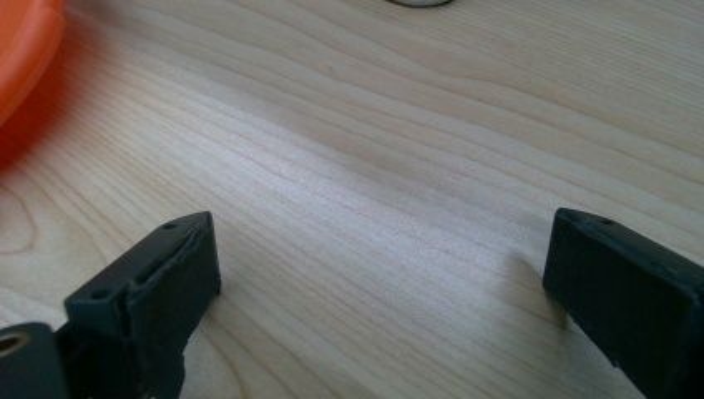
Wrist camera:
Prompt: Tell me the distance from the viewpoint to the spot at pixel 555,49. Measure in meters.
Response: 0.142 metres

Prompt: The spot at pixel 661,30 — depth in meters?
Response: 0.145 metres

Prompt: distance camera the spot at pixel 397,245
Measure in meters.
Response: 0.106 metres

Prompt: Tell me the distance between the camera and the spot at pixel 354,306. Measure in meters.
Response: 0.098 metres

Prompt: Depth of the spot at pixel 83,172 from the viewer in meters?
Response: 0.118 metres

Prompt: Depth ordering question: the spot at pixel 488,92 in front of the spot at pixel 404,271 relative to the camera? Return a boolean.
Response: False

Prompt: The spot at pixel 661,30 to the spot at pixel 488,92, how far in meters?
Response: 0.082 metres

